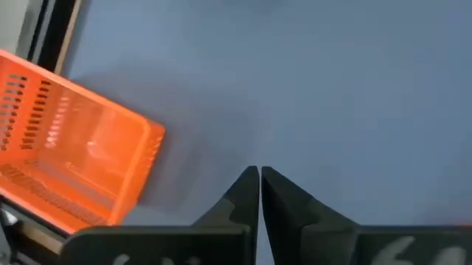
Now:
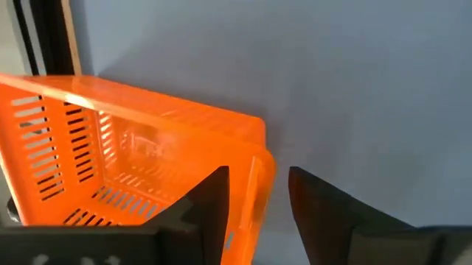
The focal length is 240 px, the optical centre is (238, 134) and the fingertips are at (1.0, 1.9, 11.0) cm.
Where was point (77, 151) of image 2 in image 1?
[30, 124]
